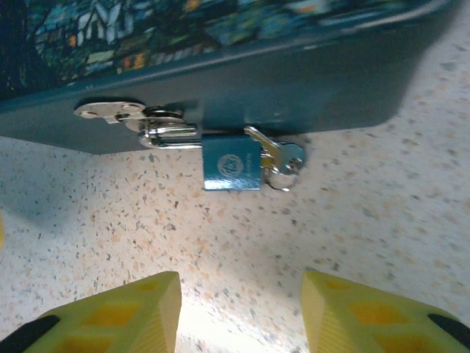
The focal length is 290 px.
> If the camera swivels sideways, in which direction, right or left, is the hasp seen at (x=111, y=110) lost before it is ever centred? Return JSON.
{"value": "right"}
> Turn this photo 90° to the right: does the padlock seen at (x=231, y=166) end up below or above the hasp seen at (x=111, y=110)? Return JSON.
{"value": "below"}
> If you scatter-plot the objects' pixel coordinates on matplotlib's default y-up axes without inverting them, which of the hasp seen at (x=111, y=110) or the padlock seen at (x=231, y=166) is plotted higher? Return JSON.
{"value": "the padlock"}
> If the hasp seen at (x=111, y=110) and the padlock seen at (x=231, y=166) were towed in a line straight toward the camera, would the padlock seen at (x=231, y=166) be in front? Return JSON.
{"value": "no"}
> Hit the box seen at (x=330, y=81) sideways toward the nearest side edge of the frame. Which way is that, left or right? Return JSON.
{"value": "right"}
